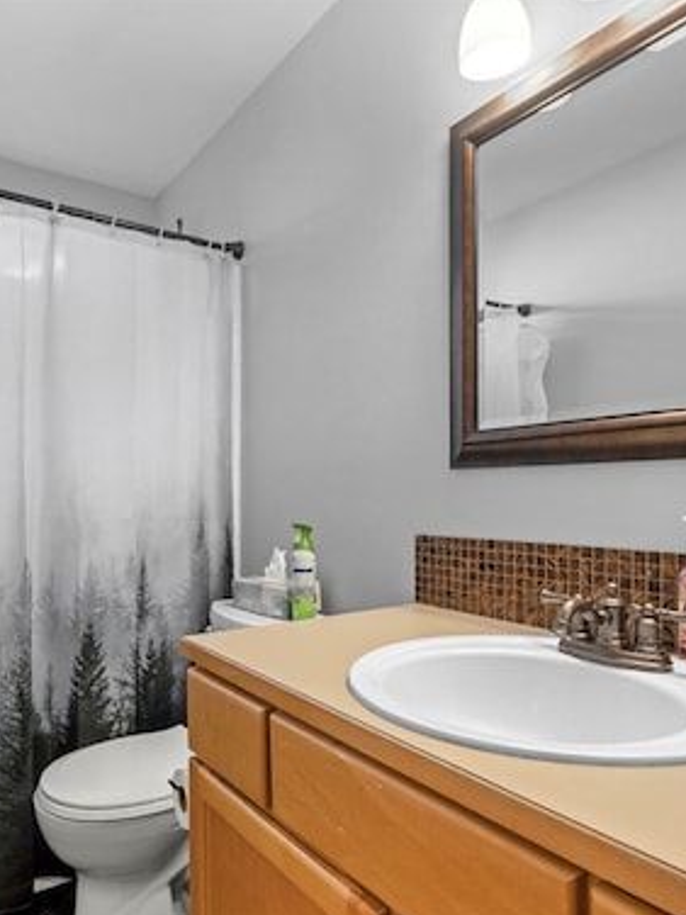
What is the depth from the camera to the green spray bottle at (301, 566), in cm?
161.4
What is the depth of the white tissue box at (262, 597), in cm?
175.6
